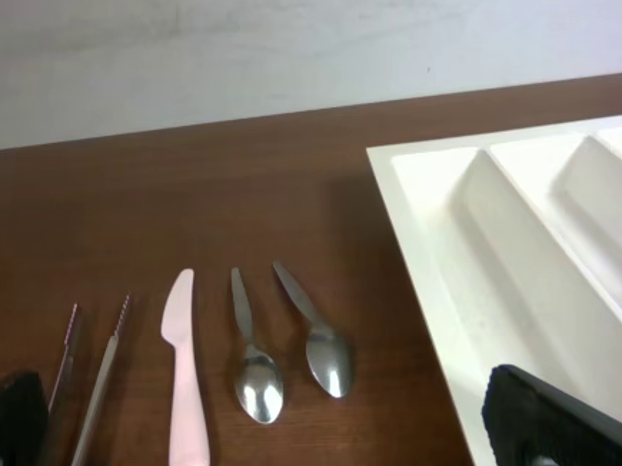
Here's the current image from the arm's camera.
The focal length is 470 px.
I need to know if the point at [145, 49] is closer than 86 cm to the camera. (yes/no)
Yes.

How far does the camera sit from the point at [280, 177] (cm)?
47.7 cm.

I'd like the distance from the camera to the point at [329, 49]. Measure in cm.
56.7 cm.

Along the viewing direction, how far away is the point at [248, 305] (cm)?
33.2 cm.

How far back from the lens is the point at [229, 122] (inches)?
23.9 in.

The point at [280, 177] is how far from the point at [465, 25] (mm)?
295 mm.

